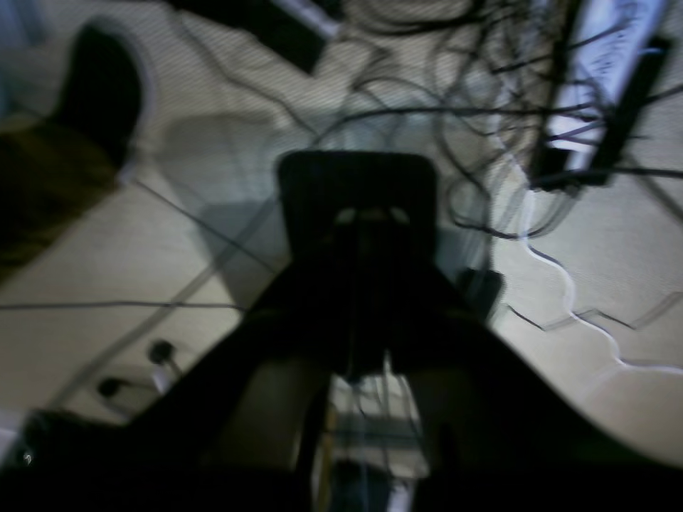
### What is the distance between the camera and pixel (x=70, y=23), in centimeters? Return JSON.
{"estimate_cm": 56.8}

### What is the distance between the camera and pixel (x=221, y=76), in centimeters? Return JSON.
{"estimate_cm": 56.2}

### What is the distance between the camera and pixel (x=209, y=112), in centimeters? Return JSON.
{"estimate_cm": 60.1}

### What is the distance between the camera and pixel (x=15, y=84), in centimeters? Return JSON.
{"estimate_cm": 65.3}

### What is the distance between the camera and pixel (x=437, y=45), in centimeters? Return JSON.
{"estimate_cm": 46.8}

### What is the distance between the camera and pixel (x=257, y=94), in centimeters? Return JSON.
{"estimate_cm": 56.5}

